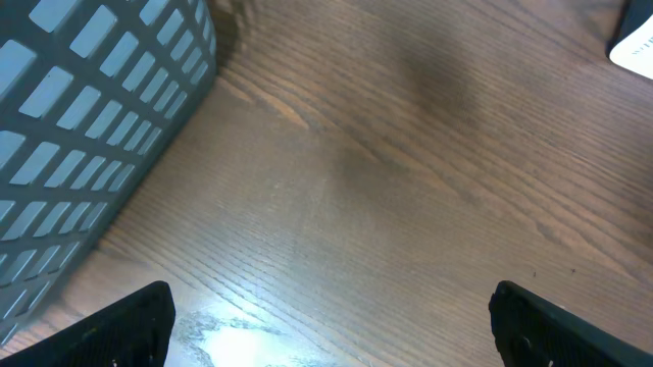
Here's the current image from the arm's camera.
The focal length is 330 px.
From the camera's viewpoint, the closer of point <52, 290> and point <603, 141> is point <52, 290>.
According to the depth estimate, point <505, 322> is 0.087 metres from the camera.
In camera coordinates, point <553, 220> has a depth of 0.321 metres.
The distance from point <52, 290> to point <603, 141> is 0.537 metres.
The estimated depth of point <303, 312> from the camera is 0.305 metres.
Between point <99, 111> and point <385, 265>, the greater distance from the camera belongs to point <385, 265>.
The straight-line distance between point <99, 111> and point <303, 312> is 0.226 metres.
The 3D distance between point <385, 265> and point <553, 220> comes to 0.172 metres.
